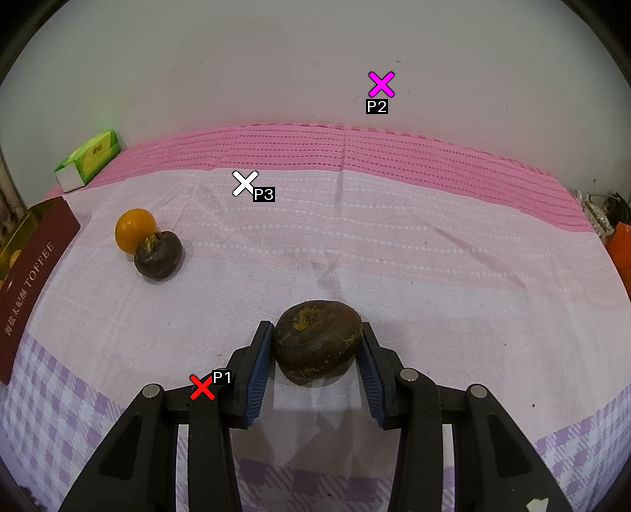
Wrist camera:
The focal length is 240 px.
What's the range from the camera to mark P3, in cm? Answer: Roughly 21.9 cm.
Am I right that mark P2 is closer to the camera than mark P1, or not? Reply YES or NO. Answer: NO
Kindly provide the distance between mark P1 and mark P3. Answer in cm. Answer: Straight line: 19.7 cm.
